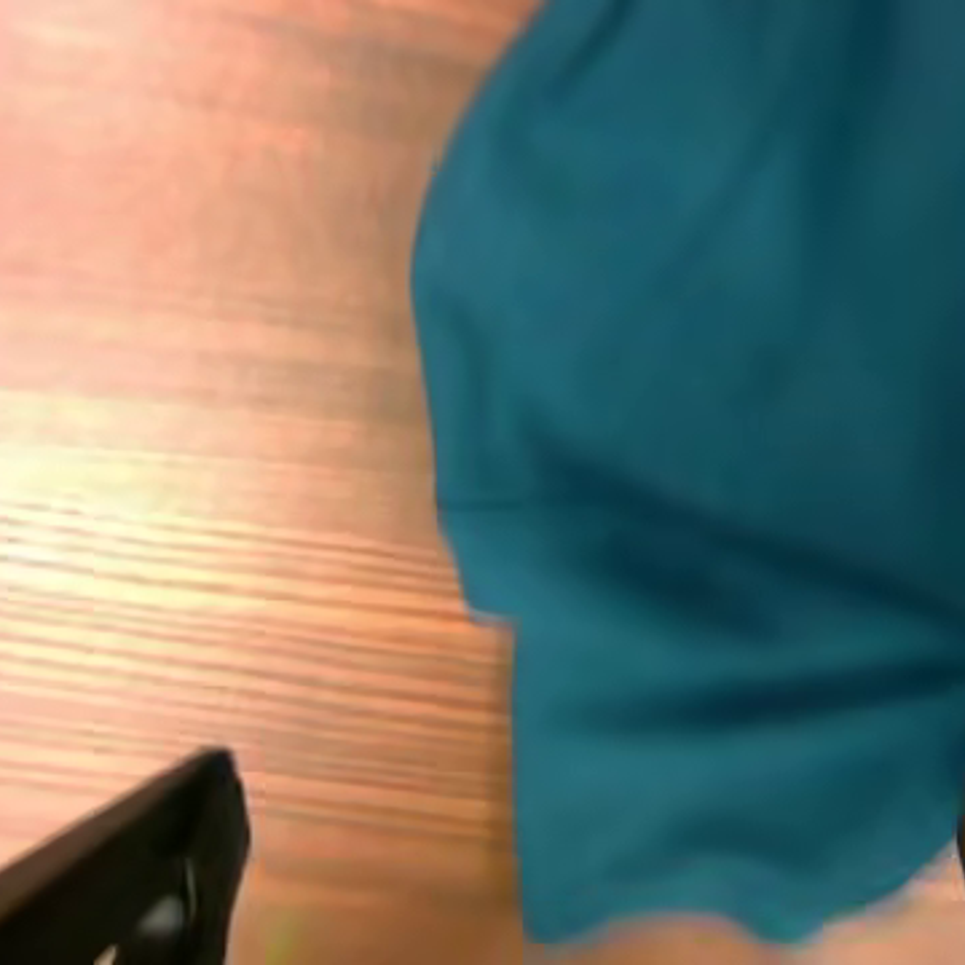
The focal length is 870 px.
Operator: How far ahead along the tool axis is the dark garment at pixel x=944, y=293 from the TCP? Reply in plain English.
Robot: Roughly 5.5 in.
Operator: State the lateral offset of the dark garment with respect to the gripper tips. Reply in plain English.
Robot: Approximately 3.2 in to the right.
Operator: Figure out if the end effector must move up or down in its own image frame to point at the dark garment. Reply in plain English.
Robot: That's a move up.
